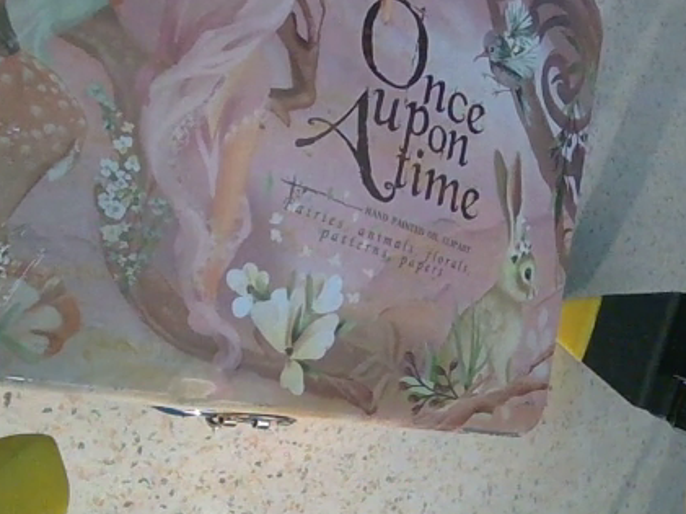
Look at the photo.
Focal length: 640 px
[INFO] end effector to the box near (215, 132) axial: 7.4 cm
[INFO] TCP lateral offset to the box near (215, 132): 3.8 cm left
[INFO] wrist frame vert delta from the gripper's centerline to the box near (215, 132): 2.7 cm up
